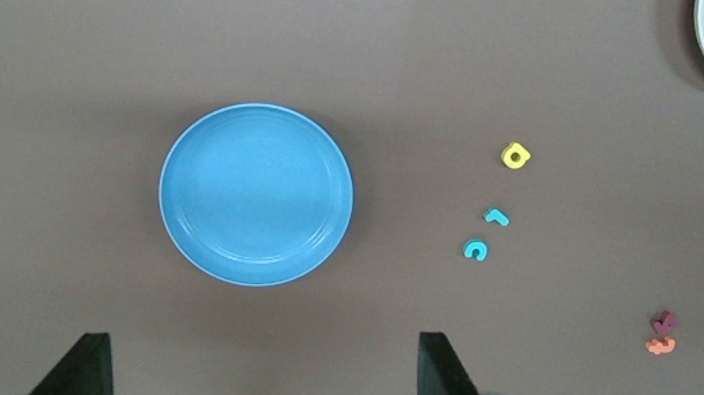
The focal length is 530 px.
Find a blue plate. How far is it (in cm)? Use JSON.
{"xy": [255, 180], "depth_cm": 55.6}
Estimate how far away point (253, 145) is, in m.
0.55
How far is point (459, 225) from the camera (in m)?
0.58
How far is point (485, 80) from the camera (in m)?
0.54
